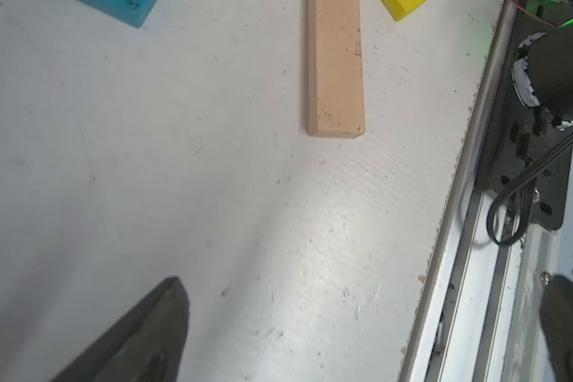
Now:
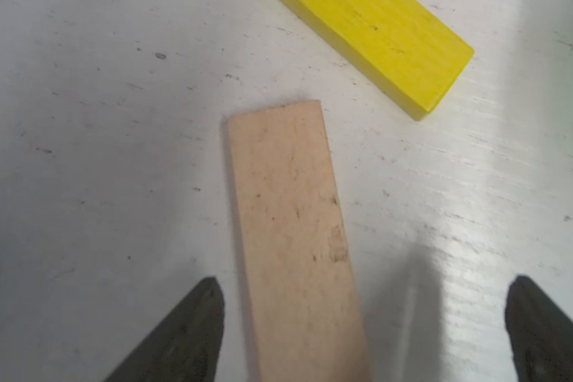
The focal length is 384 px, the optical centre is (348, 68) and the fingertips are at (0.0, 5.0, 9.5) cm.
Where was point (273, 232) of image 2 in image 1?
[329, 32]
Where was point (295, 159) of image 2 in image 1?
[344, 6]
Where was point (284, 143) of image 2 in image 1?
out of view
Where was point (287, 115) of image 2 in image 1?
out of view
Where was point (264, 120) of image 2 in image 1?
out of view
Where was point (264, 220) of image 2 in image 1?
[326, 25]
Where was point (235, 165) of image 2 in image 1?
out of view
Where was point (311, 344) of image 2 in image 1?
[341, 82]
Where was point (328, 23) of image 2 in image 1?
out of view
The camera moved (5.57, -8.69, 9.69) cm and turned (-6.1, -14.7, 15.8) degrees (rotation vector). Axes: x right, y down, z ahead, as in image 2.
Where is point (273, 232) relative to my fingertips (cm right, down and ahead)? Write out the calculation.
Match in image 1: (329, 32)
Lens distortion: small
Corrected for the turn = (329, 32) rotated by (6.1, 14.7, -15.8) degrees = (413, -18)
Shift in y = -18 − 232 = -250 px
Pixels from centre = -18 − 68 = -86 px
Depth = (focal length × move down − pixels from centre × move ahead) / shift = (384 × (-8.69) − (-86) × 9.69) / (-250) = (-3336.96 − (-833.34)) / (-250) = -2503.62 / (-250) = 10.0 cm
Right of the camera ≈ -2.0 cm
Down from the camera ≈ 4.0 cm
From the fingertips = (right, down, depth) − fingertips = (-2.0, 4.0, 10.0) − (0.0, 5.0, 9.5) = (-2.0, -1.0, 0.5) cm
Between the fingers? maybe
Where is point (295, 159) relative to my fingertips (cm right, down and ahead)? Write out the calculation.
Match in image 1: (344, 6)
Lens distortion: small
Corrected for the turn = (344, 6) rotated by (6.1, 14.7, -15.8) degrees = (421, -49)
Shift in y = -49 − 159 = -208 px
Pixels from centre = -49 − 68 = -117 px
Depth = (focal length × move down − pixels from centre × move ahead) / shift = (384 × (-8.69) − (-117) × 9.69) / (-208) = (-3336.96 − (-1133.73)) / (-208) = -2203.23 / (-208) = 10.6 cm
Right of the camera = (x − centre x) × depth / focal length = (295 − 348) × 10.6 / 384 = -1.5 cm
Down from the camera = (y − centre y) × depth / focal length = (159 − 68) × 10.6 / 384 = 2.5 cm
From the fingertips = (right, down, depth) − fingertips = (-1.5, 2.5, 10.6) − (0.0, 5.0, 9.5) = (-1.5, -2.5, 1.1) cm
Between the fingers? no
